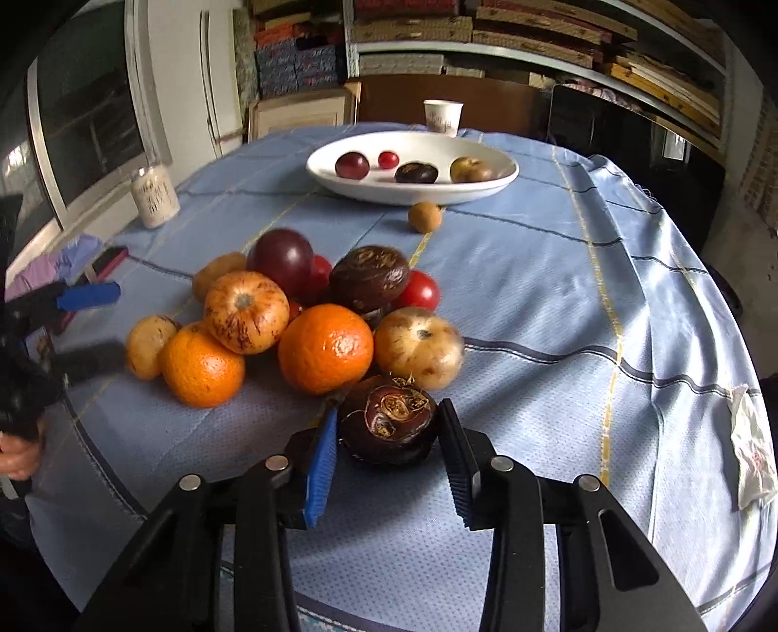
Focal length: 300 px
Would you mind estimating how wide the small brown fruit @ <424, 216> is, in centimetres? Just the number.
2.8
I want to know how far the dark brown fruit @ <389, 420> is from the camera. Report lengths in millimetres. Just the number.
108
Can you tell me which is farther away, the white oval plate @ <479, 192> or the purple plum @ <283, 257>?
white oval plate
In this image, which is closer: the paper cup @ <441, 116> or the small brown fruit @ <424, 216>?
small brown fruit
